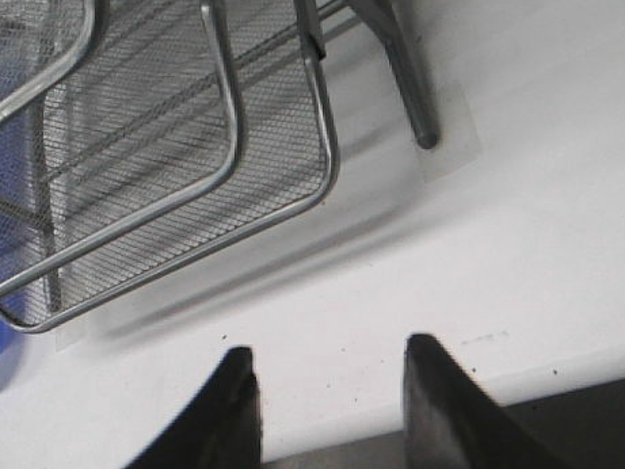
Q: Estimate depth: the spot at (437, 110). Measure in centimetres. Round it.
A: 31 cm
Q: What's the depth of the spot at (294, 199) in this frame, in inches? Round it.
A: 11 in
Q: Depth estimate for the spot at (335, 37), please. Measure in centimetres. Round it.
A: 36 cm
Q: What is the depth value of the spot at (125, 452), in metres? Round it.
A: 0.38 m
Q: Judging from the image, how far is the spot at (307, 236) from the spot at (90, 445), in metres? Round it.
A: 0.19 m
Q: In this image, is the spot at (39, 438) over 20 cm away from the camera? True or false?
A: true
